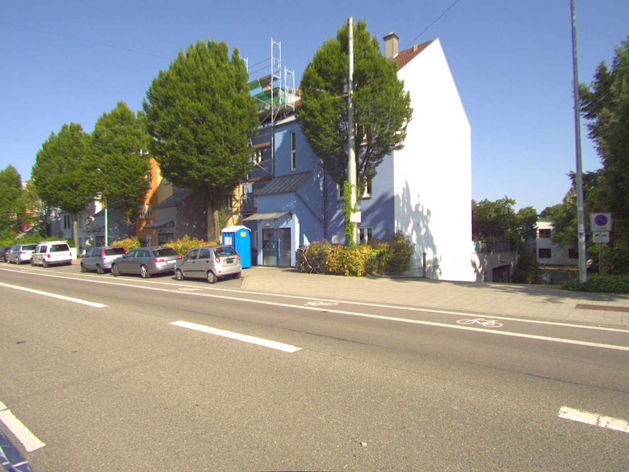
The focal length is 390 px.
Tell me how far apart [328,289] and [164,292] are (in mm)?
5433

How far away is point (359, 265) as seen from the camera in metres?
16.2

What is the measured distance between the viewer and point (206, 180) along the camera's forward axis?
22.2m

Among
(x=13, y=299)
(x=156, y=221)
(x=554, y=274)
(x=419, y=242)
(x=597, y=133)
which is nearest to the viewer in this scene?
(x=13, y=299)

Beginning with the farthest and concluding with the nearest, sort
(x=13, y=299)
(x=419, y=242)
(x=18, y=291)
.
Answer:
(x=419, y=242), (x=18, y=291), (x=13, y=299)

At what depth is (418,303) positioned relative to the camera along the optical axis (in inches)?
409

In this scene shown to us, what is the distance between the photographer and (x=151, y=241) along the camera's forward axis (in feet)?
112

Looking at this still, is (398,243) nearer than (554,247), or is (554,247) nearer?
(398,243)

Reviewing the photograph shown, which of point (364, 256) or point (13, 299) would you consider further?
point (364, 256)

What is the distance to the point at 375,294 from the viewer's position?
12106 mm

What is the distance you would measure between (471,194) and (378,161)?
13.7m

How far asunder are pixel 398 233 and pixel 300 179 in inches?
235

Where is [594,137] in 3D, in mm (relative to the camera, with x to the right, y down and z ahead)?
(19358, -6626, 27938)

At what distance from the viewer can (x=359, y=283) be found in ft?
48.5

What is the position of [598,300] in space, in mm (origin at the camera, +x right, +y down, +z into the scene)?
(6934, 1535, 9865)

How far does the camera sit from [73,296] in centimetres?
1090

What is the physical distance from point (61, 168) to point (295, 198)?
89.1 ft

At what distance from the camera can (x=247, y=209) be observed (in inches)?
1026

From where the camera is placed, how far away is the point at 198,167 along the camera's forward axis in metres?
21.4

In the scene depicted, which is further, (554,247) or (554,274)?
(554,247)

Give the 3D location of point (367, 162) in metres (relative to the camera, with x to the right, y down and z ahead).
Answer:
(2.32, -3.12, 17.18)

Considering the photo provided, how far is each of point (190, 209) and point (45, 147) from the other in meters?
18.9

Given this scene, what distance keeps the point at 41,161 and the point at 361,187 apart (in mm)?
32350
